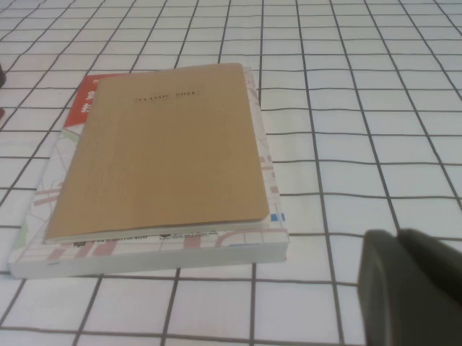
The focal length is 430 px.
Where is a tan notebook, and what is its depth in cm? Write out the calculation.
Location: (166, 162)
Edges: (73, 158), (256, 144)
Span in the image = √((256 - 73)² + (158 - 144)²) = 184 px
Real span ≈ 14.3 cm
Depth = focal length · real span / span in the image = 430 · 14.3 / 184 = 33.4 cm
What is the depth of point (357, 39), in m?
0.549
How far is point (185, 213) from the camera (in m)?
0.286
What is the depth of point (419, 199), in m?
0.325
